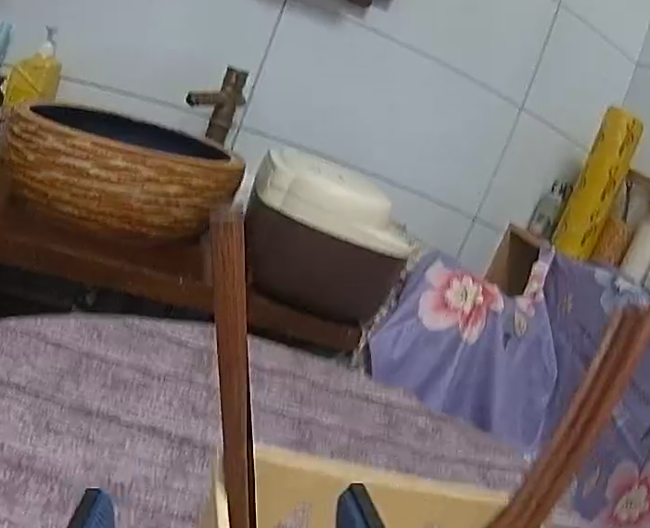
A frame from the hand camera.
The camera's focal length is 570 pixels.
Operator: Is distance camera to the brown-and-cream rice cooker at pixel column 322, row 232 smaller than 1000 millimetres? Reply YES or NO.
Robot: YES.
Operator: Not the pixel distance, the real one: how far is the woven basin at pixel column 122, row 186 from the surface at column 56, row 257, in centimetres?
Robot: About 12.5 centimetres.
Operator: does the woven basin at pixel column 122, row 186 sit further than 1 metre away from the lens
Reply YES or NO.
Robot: NO.
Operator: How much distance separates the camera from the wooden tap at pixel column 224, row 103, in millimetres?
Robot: About 1012 millimetres.
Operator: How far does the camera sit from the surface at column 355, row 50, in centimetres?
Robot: About 112.7 centimetres.
